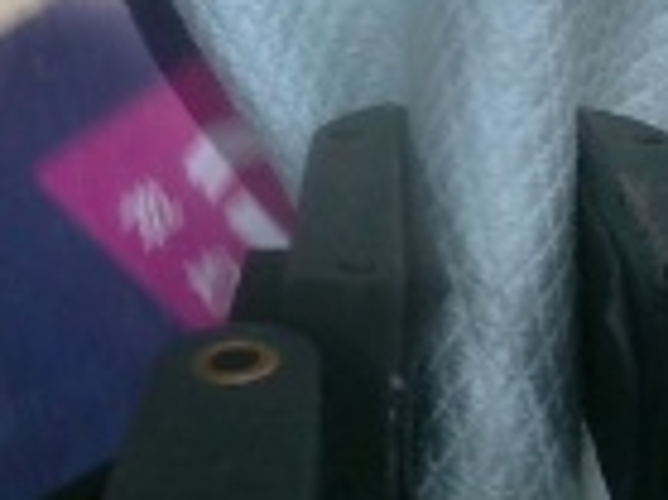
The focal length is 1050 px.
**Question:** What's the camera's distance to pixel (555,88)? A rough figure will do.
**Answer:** 0.09 m.

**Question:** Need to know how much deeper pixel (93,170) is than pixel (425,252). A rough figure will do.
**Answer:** 0.03 m.

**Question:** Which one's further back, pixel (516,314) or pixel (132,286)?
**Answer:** Pixel (132,286).

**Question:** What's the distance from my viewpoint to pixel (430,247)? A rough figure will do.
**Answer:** 0.09 m.

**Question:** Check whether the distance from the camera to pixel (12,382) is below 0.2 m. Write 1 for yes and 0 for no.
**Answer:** 1

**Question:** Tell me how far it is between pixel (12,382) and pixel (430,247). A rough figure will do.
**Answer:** 0.05 m.

